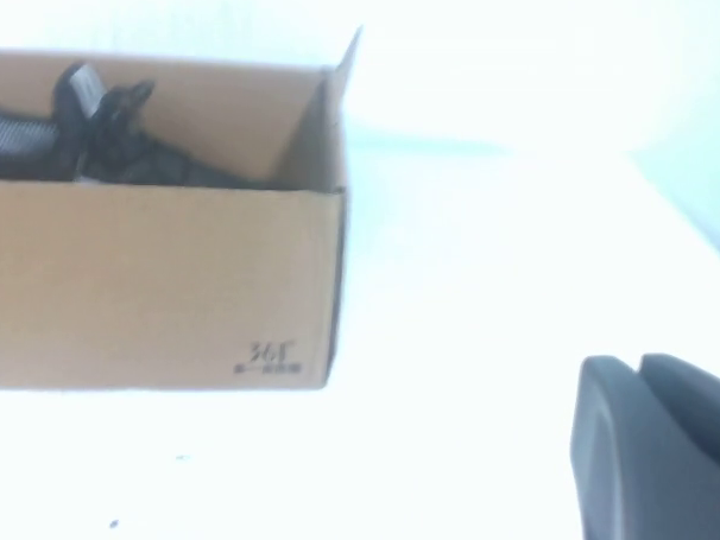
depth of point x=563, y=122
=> 28.3 in.
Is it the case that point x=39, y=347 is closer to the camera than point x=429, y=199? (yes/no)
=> Yes.
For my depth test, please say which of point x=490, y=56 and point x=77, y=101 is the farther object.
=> Point x=490, y=56.
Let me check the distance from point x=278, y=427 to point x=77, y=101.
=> 10.2 in.
